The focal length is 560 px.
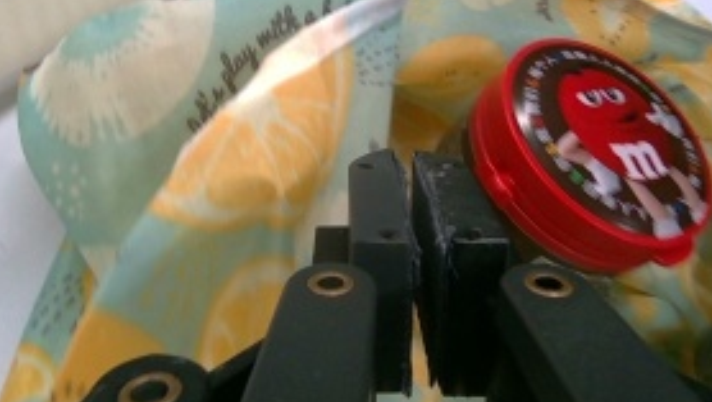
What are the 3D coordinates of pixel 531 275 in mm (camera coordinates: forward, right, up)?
(74, 23, -10)

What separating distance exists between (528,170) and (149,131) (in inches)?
3.47

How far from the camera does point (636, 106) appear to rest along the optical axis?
14.9 cm

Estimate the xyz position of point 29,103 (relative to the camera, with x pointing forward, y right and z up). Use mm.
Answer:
(123, -74, 22)

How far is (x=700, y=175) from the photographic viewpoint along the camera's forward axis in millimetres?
147

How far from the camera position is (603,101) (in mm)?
145

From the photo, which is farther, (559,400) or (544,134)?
(544,134)

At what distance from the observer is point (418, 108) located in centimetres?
19.2

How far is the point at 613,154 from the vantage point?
13.6 cm

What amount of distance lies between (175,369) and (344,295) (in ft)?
0.070

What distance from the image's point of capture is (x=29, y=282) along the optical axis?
5.86 inches

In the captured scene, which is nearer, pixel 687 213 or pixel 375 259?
pixel 375 259

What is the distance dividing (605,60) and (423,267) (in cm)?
10.6

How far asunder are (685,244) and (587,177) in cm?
3.1

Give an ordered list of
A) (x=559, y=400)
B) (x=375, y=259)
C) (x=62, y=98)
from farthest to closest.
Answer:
1. (x=62, y=98)
2. (x=375, y=259)
3. (x=559, y=400)

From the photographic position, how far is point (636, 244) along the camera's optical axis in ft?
0.421

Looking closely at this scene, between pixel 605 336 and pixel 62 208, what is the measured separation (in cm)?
11.4

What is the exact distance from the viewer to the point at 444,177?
3.69 inches

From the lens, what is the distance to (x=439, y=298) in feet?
0.258

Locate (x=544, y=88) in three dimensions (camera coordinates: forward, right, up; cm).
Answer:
(14.1, 4.8, 2.9)

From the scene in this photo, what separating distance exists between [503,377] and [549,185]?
0.207 feet

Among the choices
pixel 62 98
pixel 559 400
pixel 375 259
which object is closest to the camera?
pixel 559 400

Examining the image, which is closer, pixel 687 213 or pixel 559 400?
pixel 559 400
